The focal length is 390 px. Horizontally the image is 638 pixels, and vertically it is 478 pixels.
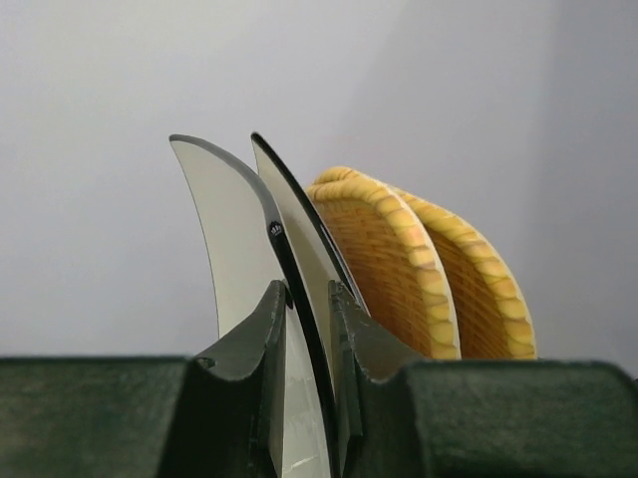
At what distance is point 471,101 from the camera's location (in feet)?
1.614

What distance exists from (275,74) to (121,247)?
9.95 inches

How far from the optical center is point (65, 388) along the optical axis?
0.032 metres

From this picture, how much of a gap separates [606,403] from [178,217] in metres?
0.432

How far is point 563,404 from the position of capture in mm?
32

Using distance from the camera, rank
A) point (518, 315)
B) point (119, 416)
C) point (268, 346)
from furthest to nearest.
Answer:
point (518, 315), point (268, 346), point (119, 416)

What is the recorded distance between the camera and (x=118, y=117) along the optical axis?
0.395m

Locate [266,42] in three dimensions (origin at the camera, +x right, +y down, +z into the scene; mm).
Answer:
(-59, -220, 423)

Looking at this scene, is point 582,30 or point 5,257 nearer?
point 5,257

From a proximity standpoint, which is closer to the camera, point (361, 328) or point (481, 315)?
point (361, 328)

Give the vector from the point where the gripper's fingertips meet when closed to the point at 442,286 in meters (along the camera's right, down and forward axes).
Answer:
(0.050, -0.002, 0.004)

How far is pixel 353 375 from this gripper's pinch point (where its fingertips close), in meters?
0.070

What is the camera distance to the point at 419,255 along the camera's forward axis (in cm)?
15.9

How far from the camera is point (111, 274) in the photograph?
16.28 inches

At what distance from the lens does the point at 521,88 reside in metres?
0.507

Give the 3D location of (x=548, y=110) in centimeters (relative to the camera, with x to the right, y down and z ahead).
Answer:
(31.0, -18.0, 52.1)

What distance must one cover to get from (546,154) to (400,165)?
0.221m

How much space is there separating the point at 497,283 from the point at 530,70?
0.473 metres

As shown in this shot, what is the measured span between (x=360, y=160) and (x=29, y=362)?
452 mm

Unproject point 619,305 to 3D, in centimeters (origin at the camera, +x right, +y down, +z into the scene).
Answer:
(47.2, 9.9, 60.6)

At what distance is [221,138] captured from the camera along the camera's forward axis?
42.4 centimetres

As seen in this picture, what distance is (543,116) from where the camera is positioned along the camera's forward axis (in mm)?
521

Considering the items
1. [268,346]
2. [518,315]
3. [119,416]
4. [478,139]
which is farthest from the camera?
[478,139]

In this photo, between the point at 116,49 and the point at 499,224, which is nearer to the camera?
the point at 116,49

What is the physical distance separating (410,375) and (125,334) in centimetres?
45.6

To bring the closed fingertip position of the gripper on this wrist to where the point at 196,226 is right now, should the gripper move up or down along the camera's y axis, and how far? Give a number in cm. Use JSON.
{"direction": "up", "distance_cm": 3.7}

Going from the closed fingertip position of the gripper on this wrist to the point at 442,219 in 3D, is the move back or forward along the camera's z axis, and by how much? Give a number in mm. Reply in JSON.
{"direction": "forward", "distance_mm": 27}
